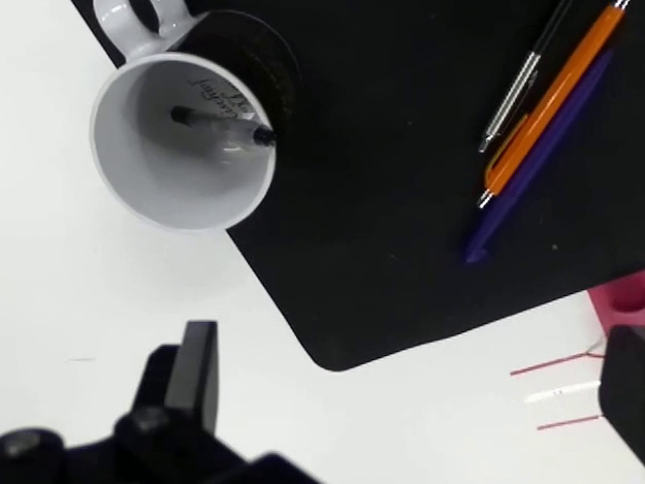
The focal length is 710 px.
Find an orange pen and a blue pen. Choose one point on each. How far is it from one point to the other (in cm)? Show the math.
Orange pen: at (529, 129), depth ≈ 38.0 cm
Blue pen: at (497, 208), depth ≈ 40.6 cm
Difference in the image plane ≈ 4.2 cm
Depth difference = 40.6 − 38.0 = 2.6 cm
Distance = √(difference in the image plane² + depth difference²) = √(4.2² + 2.6²) = 4.9 cm
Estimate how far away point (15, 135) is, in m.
0.452
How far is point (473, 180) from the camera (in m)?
0.410
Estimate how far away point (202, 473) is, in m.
0.100
